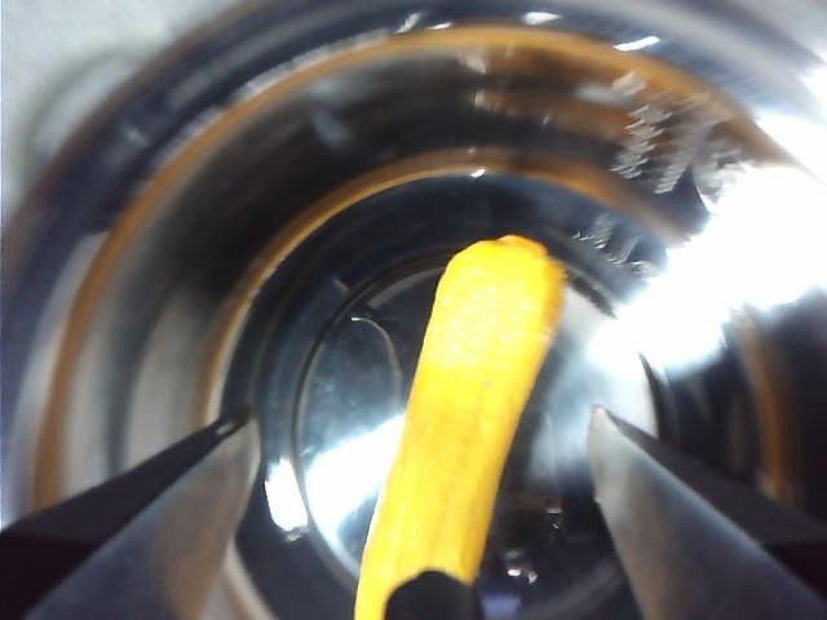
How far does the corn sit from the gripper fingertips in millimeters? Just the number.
32

